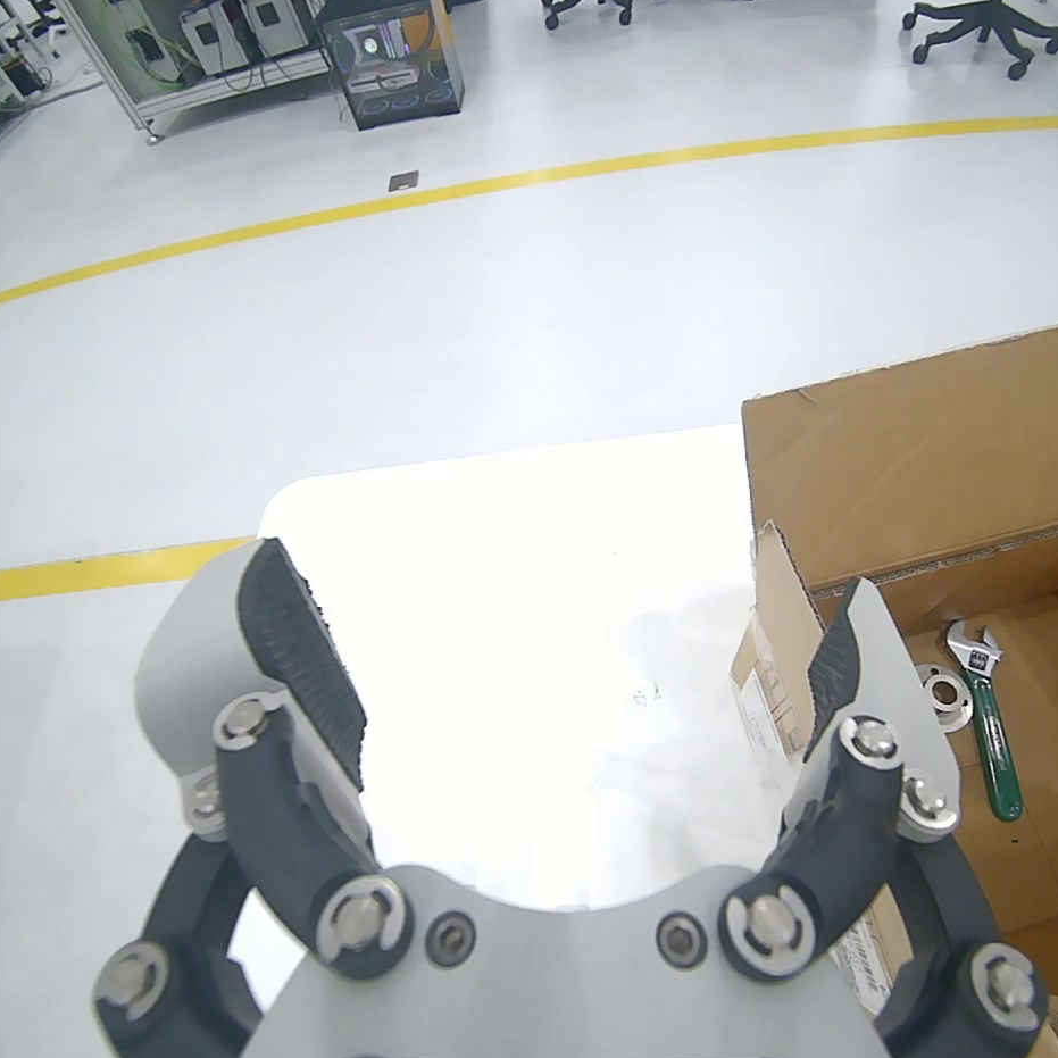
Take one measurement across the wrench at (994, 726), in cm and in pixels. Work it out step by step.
Physical span ≈ 13.8 cm
Opposite edges: (970, 639), (1020, 817)
Span in the image = sqrt((1020 - 970)^2 + (817 - 639)^2) = 185 px
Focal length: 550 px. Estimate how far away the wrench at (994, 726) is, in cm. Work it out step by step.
Depth = focal length * physical span / span in the image = 550 * 13.8 / 185 = 41.0 cm
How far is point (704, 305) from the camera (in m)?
1.542
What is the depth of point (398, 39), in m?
2.004
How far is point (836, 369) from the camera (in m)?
1.390
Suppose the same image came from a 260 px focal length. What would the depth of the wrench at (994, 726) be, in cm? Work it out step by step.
Depth = focal length * physical span / span in the image = 260 * 13.8 / 185 = 19.4 cm
